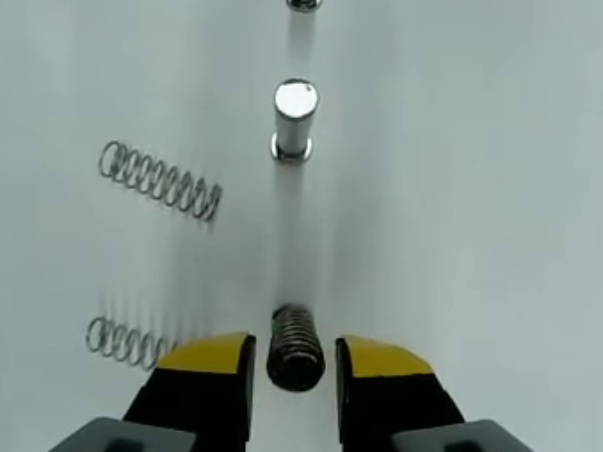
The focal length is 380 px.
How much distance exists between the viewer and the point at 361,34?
6.08 inches

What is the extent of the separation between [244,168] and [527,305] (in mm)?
147

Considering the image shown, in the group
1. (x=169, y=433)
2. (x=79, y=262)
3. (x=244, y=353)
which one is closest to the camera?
(x=169, y=433)

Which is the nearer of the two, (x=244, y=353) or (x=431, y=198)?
(x=244, y=353)

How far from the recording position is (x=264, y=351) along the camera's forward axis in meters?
0.149

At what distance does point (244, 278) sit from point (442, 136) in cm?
10.4

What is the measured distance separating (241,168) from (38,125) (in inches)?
4.11

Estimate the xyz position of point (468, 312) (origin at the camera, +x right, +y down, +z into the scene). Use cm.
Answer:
(7.4, 4.0, 15.5)

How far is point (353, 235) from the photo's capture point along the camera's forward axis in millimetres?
152

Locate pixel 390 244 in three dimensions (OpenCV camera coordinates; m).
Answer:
(0.037, 0.008, 0.153)

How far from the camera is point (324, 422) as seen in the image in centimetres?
15.0

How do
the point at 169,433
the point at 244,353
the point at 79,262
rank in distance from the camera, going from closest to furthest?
the point at 169,433 → the point at 244,353 → the point at 79,262

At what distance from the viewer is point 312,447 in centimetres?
14.9

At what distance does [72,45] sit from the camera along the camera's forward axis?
0.479 feet

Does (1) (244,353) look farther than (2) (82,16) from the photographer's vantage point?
No

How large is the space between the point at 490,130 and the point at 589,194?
7.4 centimetres

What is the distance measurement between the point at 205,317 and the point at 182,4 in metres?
0.143

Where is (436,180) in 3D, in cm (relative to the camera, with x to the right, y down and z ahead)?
(5.9, -1.8, 15.5)

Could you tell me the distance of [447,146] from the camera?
0.510ft

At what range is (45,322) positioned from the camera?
0.469ft

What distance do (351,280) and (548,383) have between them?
0.424ft

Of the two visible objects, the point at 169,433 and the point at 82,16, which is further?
the point at 82,16

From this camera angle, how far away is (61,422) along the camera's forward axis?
14.2 cm
